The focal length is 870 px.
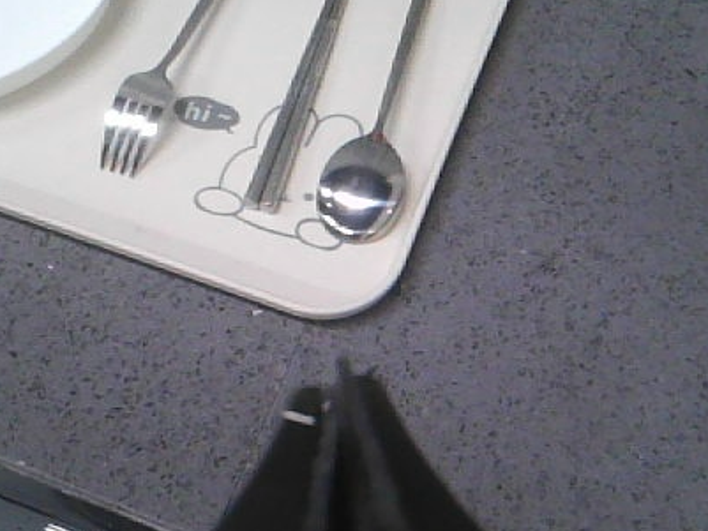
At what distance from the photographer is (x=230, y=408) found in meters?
0.327

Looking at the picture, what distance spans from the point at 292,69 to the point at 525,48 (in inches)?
4.48

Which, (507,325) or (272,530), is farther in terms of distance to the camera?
(507,325)

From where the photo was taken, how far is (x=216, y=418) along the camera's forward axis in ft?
1.066

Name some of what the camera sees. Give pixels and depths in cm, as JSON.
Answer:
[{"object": "tray", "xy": [472, 39], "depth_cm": 42.2}]

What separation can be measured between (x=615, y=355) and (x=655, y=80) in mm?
147

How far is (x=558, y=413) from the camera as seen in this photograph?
32.8cm

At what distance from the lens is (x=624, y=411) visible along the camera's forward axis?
0.329 metres

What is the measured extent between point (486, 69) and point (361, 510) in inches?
13.96

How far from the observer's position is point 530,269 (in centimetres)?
35.8

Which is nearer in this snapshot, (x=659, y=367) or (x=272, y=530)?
(x=272, y=530)

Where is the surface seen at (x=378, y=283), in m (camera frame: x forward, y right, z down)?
(0.349, 0.010, 0.007)

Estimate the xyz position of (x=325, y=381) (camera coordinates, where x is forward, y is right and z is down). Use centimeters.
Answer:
(33.3, -1.1, 4.4)

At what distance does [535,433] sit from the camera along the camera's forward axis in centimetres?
32.4

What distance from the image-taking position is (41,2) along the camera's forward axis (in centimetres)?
42.7

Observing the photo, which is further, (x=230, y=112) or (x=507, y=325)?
(x=230, y=112)

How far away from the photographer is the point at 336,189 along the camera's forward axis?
37.3 cm

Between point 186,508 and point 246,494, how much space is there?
0.774 feet
